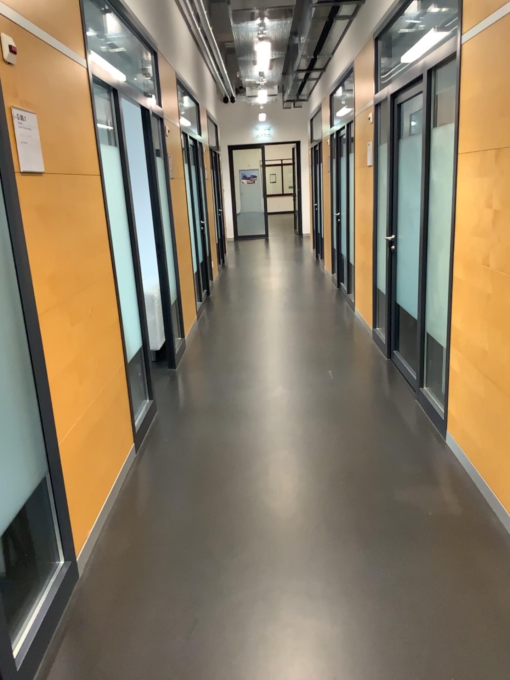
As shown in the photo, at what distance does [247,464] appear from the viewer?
123 inches

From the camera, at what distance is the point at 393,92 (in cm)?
419

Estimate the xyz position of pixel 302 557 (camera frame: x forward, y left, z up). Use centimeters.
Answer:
(232, -20, -93)

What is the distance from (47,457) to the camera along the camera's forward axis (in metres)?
2.04

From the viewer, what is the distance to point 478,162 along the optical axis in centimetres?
255

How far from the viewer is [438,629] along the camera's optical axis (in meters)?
1.92

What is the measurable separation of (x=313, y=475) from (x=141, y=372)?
1.47 metres

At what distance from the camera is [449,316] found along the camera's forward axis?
2.89 meters

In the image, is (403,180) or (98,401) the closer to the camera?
(98,401)

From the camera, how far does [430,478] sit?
285 centimetres

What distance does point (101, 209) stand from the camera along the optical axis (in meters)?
2.84

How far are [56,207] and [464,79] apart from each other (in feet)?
6.07

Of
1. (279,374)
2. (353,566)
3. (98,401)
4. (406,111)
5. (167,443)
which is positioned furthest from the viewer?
(279,374)

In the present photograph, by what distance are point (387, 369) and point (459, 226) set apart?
74.8 inches

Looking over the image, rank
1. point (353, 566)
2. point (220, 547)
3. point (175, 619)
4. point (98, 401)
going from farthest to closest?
point (98, 401)
point (220, 547)
point (353, 566)
point (175, 619)

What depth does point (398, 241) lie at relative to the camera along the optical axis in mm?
4102

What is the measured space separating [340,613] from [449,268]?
5.73ft

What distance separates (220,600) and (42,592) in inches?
25.2

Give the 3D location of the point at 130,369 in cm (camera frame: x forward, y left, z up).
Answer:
(361, 79, -24)

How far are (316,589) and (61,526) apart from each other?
1.00 meters

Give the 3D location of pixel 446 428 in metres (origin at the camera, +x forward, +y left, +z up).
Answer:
(3.05, -1.04, -0.51)

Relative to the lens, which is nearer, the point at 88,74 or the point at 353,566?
the point at 353,566

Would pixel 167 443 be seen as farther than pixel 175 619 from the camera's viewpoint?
Yes
